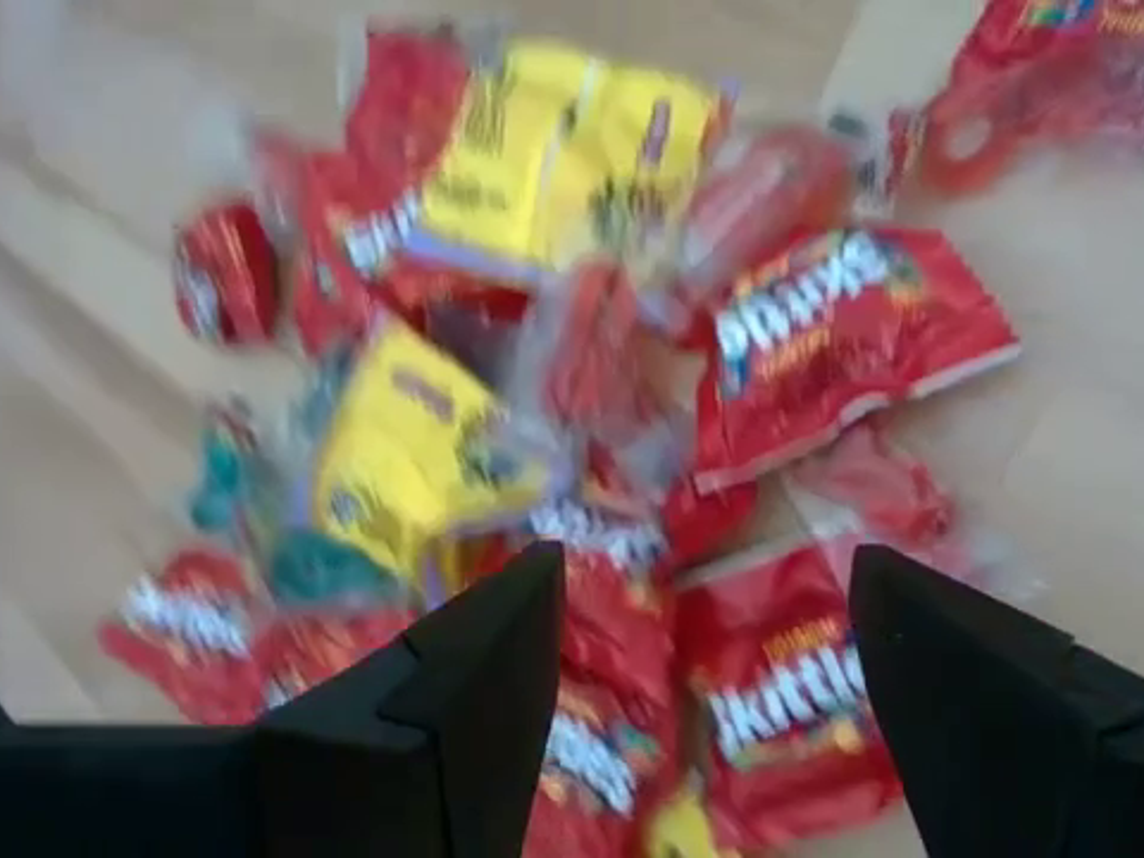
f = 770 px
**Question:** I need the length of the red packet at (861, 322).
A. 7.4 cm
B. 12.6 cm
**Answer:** A. 7.4 cm

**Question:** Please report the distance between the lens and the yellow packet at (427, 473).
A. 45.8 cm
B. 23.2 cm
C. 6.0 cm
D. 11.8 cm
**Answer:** B. 23.2 cm

